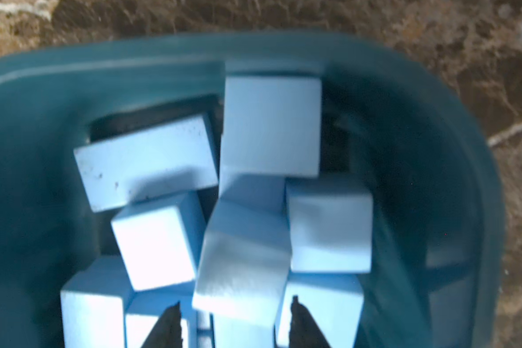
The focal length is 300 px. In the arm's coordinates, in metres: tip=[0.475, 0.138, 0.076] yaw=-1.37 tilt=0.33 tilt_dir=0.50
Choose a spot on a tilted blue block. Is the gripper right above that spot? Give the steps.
Tilted blue block: pixel (242, 274)
Where the gripper would land: (235, 296)
Offset right in the picture ≈ 0.002 m
Offset up in the picture ≈ 0.009 m
Picture right, in the arm's axes = (cos(yaw), sin(yaw)) = (cos(-1.37), sin(-1.37)) = (0.199, -0.980)
Picture up, in the arm's axes = (-sin(yaw), cos(yaw)) = (0.980, 0.199)
Move = offset right * picture right + offset up * picture up = 0.002 * (0.199, -0.980) + 0.009 * (0.980, 0.199) = (0.009, 0.000) m
Target = tip + move = (0.475, 0.138) + (0.009, 0.000) = (0.484, 0.138) m
Distance to move = sqrt(0.009^2 + 0.000^2) = 0.009 m
Lined up (within 0.02 m)? 0.009 < 0.02, so yes
